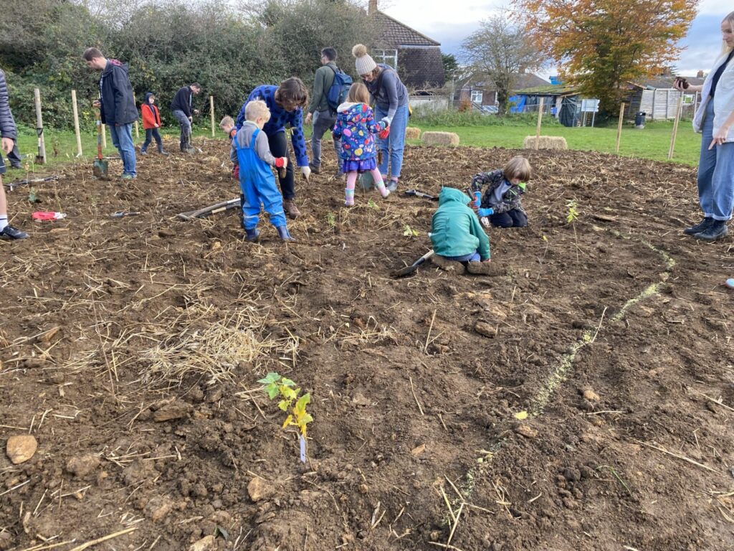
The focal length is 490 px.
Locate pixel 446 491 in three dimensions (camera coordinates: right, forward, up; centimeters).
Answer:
(32, 199, -88)

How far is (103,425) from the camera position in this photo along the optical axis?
238 cm

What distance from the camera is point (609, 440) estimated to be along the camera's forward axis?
2.26 m

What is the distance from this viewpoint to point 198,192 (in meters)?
6.95

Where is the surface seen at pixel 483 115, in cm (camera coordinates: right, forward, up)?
(671, 2836, 923)

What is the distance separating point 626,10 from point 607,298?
109 ft

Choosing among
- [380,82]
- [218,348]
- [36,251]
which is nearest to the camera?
[218,348]

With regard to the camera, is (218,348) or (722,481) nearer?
(722,481)

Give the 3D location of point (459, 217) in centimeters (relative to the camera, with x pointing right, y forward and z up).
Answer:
(78, 412, 48)

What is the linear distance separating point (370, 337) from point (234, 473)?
128 cm

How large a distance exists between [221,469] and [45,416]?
98cm

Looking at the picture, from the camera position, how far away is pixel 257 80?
2083 centimetres

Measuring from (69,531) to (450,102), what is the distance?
32.4m

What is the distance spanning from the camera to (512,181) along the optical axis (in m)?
5.14

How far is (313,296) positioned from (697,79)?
73.8 metres

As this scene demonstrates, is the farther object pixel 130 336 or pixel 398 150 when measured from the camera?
pixel 398 150

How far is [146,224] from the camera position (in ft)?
17.8

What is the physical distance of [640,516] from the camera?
1.87 meters

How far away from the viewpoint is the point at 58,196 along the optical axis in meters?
6.47

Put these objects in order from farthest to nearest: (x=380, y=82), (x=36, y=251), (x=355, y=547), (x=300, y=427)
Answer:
1. (x=380, y=82)
2. (x=36, y=251)
3. (x=300, y=427)
4. (x=355, y=547)

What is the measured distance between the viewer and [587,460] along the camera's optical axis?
212 cm

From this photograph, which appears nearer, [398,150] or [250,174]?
[250,174]

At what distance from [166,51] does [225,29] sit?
2.67 meters
